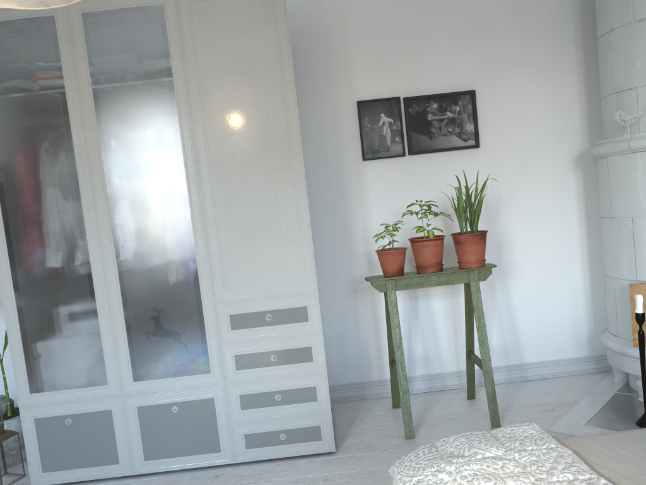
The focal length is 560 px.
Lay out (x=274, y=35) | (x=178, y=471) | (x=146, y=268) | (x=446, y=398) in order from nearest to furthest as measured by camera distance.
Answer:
(x=274, y=35)
(x=178, y=471)
(x=446, y=398)
(x=146, y=268)

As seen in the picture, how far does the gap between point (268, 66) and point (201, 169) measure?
0.55 meters

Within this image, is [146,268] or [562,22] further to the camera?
[146,268]

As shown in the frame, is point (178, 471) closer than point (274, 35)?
No

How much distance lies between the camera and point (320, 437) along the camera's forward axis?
8.65 feet

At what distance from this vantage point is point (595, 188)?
332 cm

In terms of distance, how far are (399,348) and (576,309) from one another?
1.30 meters

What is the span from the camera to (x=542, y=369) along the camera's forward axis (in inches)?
133

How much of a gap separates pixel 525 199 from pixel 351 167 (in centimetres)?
105

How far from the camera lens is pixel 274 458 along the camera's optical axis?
8.64 feet

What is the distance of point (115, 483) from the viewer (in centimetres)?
259

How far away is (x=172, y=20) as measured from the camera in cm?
246

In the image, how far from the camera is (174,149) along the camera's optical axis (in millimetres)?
5022

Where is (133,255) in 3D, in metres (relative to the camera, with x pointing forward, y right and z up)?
(4.96, -1.68, -0.02)

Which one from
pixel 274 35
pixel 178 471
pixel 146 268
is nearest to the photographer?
pixel 274 35

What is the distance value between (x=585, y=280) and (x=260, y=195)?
6.83ft

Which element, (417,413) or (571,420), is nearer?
(571,420)

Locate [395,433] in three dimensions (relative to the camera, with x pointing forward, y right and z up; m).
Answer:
(2.80, 0.36, -0.90)

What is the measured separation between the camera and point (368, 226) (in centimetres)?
330

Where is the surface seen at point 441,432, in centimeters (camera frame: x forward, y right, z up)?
(275, 59, -88)

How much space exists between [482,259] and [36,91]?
4590 millimetres

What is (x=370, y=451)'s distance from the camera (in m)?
2.62

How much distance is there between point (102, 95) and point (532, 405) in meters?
4.55
